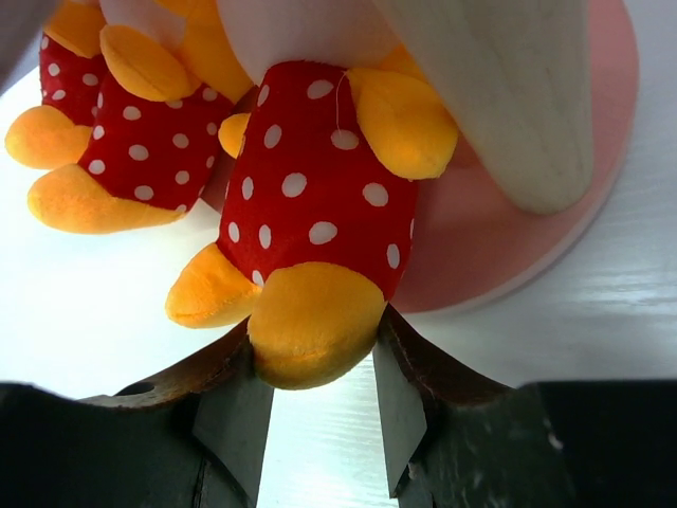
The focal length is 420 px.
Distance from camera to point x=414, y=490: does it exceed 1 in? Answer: yes
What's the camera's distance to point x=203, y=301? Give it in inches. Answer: 5.9 in
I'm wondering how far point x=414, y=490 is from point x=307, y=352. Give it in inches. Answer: 1.7 in
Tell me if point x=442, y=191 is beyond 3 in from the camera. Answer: yes
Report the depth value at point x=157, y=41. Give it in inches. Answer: 7.0 in
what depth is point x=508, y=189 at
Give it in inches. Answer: 5.2 in
